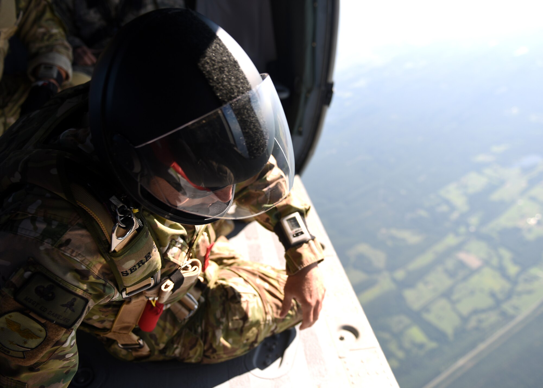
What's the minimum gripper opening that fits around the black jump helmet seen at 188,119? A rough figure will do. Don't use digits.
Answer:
Twenty-three centimetres
